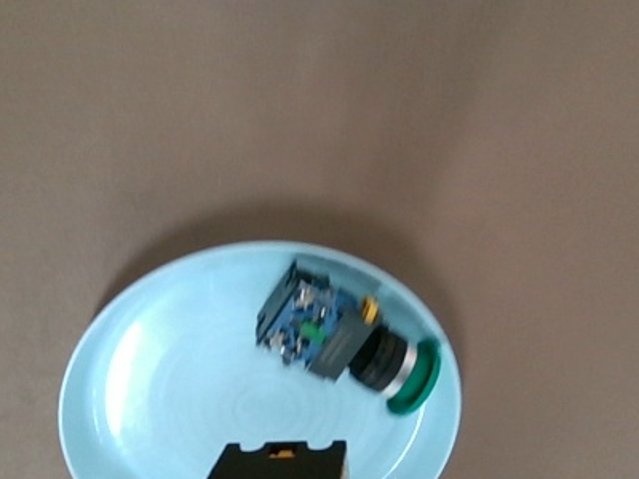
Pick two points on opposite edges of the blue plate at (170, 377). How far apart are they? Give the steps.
True size: about 17.9 cm
Opposite edges: (59, 419), (455, 366)
Size in the image = sqrt((455 - 59)^2 + (419 - 366)^2) = 400 px
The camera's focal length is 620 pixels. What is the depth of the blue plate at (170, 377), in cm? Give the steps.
Depth = focal length * true size / size in the image = 620 * 17.9 / 400 = 27.7 cm
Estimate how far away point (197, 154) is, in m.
0.251
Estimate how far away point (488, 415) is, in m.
0.323
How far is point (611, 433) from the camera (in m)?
0.338
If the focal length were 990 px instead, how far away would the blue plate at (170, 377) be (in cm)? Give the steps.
Depth = focal length * true size / size in the image = 990 * 17.9 / 400 = 44.3 cm
